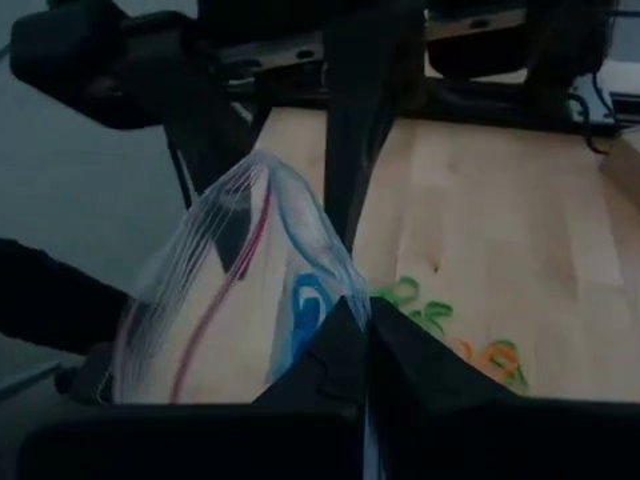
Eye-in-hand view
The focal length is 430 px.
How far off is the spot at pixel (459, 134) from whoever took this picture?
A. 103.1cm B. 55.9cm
B
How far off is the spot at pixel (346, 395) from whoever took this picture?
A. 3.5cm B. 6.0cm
B
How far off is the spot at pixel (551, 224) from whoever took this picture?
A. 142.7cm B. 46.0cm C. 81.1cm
B
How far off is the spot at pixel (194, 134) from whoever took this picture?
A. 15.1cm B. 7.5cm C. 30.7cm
A
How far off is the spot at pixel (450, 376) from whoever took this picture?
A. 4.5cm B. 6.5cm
B
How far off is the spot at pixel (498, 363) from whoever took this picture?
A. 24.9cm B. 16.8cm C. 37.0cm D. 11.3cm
C
